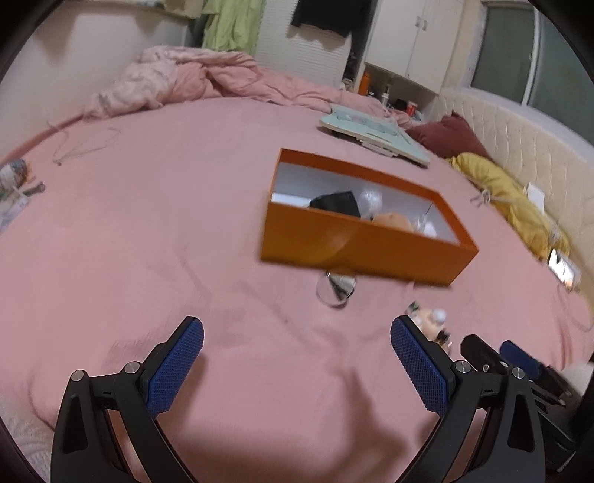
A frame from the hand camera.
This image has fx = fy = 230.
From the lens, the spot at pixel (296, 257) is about 0.211 metres away.
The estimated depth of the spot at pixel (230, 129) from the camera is 0.490 metres.
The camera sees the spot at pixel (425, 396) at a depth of 0.064 metres.
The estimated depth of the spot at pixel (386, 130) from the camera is 0.768 metres.
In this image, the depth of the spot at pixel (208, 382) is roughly 0.123 metres.
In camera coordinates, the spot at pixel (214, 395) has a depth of 0.118 metres.
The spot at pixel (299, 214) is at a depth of 0.177 metres.
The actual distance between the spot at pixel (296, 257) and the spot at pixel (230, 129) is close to 0.448 metres.
